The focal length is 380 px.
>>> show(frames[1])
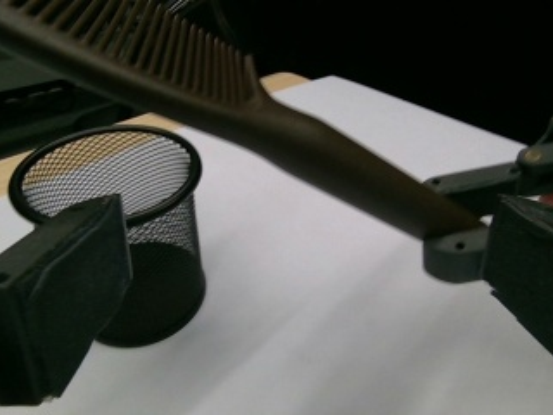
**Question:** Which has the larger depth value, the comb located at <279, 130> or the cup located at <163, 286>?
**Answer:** the cup

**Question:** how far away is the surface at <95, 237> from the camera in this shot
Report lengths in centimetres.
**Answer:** It's about 7.8 cm away.

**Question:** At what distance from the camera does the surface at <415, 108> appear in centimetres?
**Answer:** Estimated at 51.5 cm.

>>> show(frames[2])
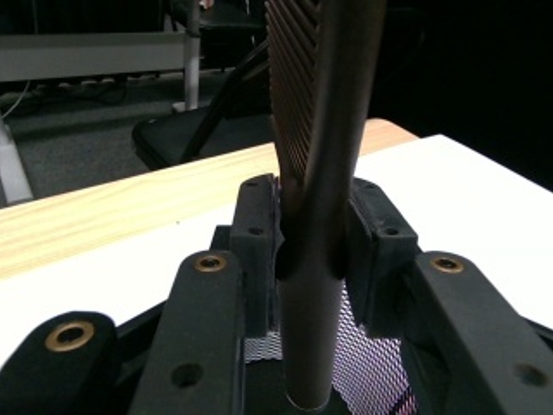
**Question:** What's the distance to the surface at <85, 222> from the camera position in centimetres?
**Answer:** Approximately 30.1 cm.

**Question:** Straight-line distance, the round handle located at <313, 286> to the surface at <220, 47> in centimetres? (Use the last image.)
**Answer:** It's about 224.4 cm.

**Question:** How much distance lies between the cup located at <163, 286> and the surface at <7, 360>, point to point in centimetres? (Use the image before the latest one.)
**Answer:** Roughly 14.2 cm.

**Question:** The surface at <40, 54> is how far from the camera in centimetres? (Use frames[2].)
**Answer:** 127.7 cm, roughly.

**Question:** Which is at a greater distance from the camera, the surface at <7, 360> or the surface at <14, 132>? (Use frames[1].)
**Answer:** I think the surface at <14, 132>.

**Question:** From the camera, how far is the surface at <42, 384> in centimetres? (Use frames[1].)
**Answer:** Roughly 6.4 cm.

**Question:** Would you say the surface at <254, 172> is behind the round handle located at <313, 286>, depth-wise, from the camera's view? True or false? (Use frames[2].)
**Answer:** True

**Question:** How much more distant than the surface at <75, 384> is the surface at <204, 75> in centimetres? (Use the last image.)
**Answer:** It's 210.0 cm farther away.

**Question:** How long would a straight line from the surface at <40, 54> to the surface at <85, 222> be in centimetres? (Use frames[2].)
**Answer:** roughly 129.1 cm

